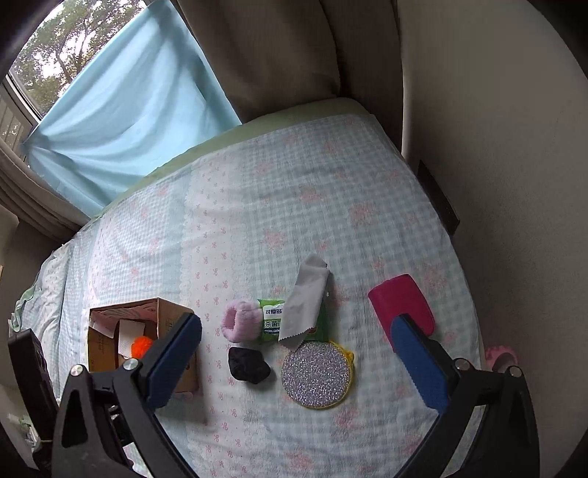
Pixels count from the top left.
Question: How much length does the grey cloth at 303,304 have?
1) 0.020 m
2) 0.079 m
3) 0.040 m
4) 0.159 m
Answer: 4)

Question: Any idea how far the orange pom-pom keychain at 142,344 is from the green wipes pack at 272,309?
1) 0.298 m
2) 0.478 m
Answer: 1)

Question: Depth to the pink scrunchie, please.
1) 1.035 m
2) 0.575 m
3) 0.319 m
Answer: 3)

